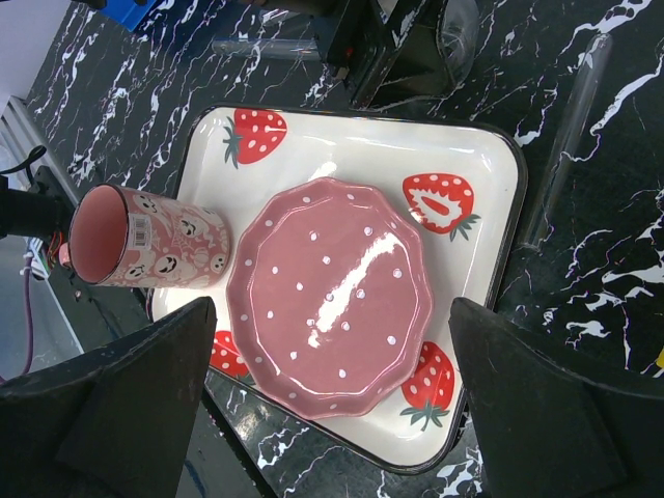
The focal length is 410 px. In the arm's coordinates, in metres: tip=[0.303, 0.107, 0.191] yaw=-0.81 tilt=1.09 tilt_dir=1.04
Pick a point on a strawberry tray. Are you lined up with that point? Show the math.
Strawberry tray: pixel (452, 176)
Going straight down, the gripper lands at: (437, 309)
Gap right in the picture ≈ 0.010 m
Gap up in the picture ≈ 0.101 m
Picture right, in the arm's axes = (cos(yaw), sin(yaw)) = (cos(-0.81), sin(-0.81)) = (0.689, -0.724)
Picture up, in the arm's axes = (-sin(yaw), cos(yaw)) = (0.724, 0.689)
Move = gap right × picture right + gap up × picture up = 0.010 × (0.689, -0.724) + 0.101 × (0.724, 0.689) = (0.080, 0.062) m
Target = tip + move = (0.303, 0.107) + (0.080, 0.062) = (0.383, 0.169) m
Length of the move = √(0.080² + 0.062²) = 0.101 m
Lined up (within 0.02 m)? 0.101 ≥ 0.02, so no
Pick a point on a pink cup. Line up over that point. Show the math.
Pink cup: pixel (132, 238)
Going straight down, the gripper lands at: (437, 309)
Gap right in the picture ≈ -0.216 m
Gap up in the picture ≈ 0.058 m
Picture right, in the arm's axes = (cos(yaw), sin(yaw)) = (cos(-0.81), sin(-0.81)) = (0.689, -0.724)
Picture up, in the arm's axes = (-sin(yaw), cos(yaw)) = (0.724, 0.689)
Move = gap right × picture right + gap up × picture up = -0.216 × (0.689, -0.724) + 0.058 × (0.724, 0.689) = (-0.107, 0.196) m
Target = tip + move = (0.303, 0.107) + (-0.107, 0.196) = (0.196, 0.303) m
Length of the move = √((-0.107)² + 0.196²) = 0.223 m
Lined up before moving (within 0.02 m)? 0.223 ≥ 0.02, so no
